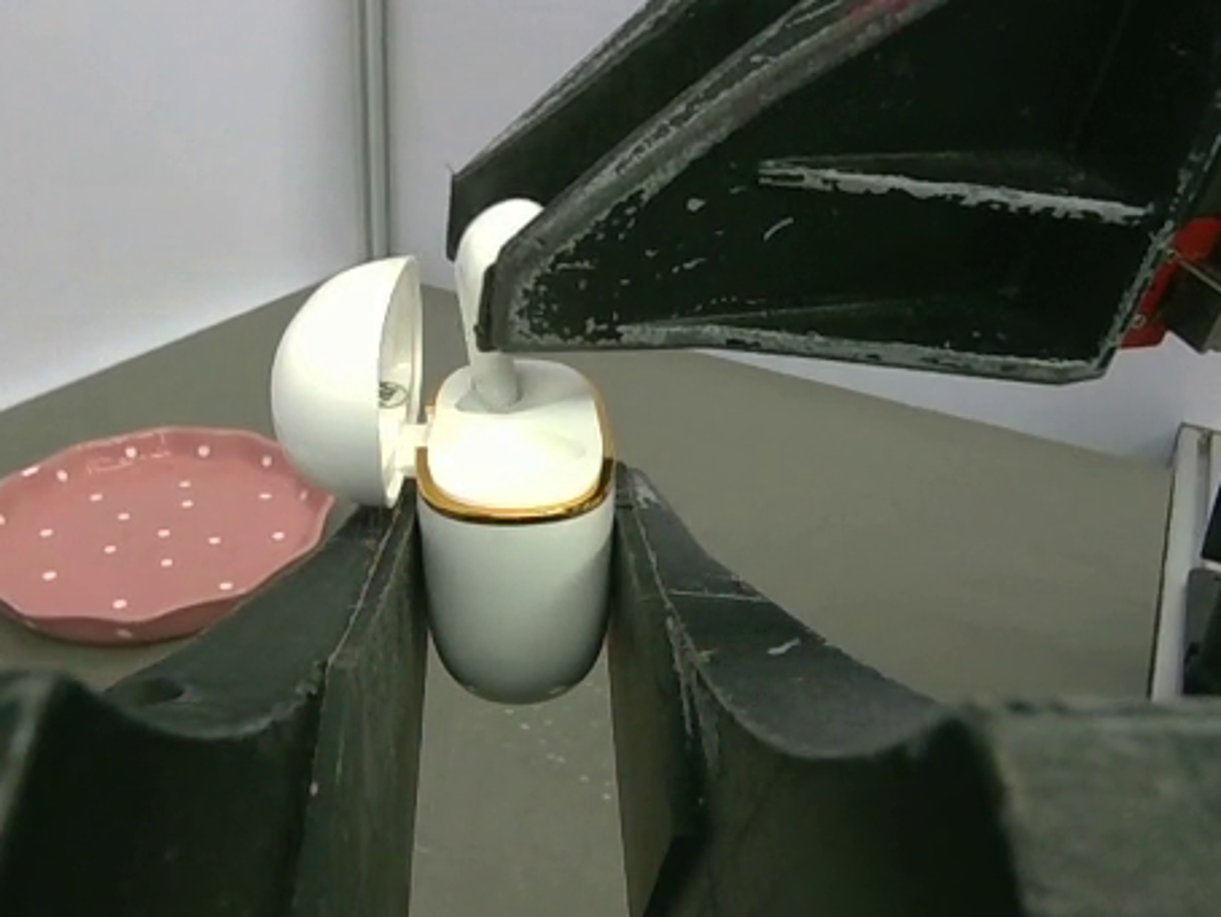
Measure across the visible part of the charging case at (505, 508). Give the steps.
Actual span: about 5.1 cm
Opposite edges: (333, 277), (601, 637)
Apparent span = sqrt((601 - 333)^2 + (637 - 277)^2) = 449 px
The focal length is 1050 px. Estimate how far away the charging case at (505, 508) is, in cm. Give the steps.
Depth = focal length * actual span / apparent span = 1050 * 5.1 / 449 = 11.9 cm
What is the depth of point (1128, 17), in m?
0.120
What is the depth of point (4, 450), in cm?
68.7
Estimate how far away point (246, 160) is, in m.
0.916
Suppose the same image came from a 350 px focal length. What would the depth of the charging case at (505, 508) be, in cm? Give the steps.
Depth = focal length * actual span / apparent span = 350 * 5.1 / 449 = 4.0 cm
